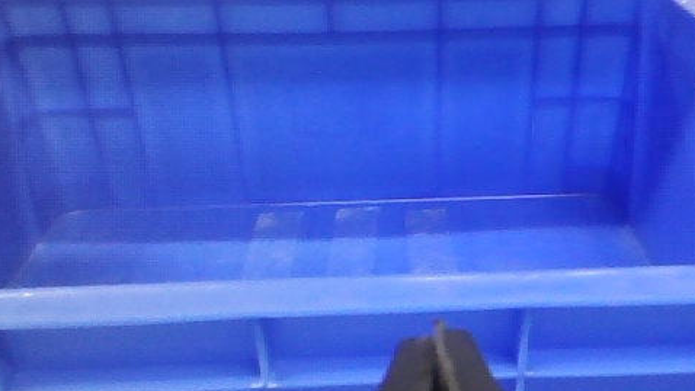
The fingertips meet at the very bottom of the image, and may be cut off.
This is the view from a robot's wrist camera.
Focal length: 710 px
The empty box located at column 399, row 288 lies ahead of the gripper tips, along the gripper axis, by 5.8 cm.
